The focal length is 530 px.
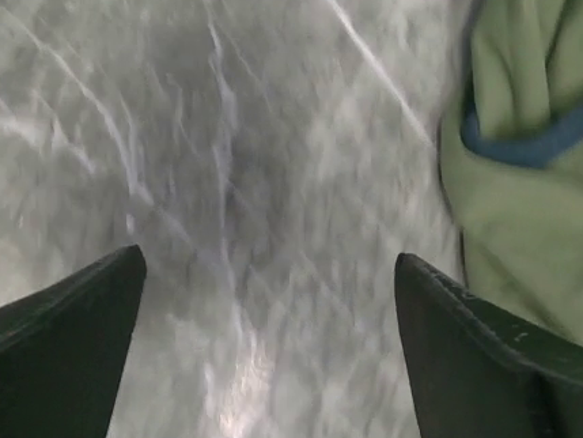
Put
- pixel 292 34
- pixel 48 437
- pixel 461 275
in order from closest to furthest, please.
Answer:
pixel 48 437, pixel 292 34, pixel 461 275

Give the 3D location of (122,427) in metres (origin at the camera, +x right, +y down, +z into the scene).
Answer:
(-0.061, 0.075, 0.193)

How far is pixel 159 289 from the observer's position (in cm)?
19.6

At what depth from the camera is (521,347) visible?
0.277 feet

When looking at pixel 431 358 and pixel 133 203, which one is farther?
pixel 133 203

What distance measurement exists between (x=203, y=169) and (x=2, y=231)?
2.84 inches

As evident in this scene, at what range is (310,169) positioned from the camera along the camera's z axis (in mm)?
212

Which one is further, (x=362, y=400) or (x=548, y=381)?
(x=362, y=400)

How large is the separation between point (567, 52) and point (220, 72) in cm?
13.8

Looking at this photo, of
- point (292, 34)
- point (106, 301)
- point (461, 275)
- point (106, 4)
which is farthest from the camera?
point (461, 275)

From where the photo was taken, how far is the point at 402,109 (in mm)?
224

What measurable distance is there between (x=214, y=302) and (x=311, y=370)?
4.9 cm

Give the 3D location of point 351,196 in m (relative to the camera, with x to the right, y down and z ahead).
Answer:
(0.024, -0.009, 0.217)

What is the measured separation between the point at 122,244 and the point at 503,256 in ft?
0.490

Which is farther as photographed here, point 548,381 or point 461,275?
point 461,275

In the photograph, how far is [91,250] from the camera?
0.188m

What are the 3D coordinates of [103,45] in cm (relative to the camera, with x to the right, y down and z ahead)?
(-6.7, -6.2, 18.8)

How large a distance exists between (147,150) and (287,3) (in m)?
0.080

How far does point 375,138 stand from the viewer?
0.220m

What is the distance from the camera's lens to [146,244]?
7.63 inches

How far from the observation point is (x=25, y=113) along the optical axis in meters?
0.181

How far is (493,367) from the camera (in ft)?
0.262

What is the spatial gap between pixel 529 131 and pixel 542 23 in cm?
4.3
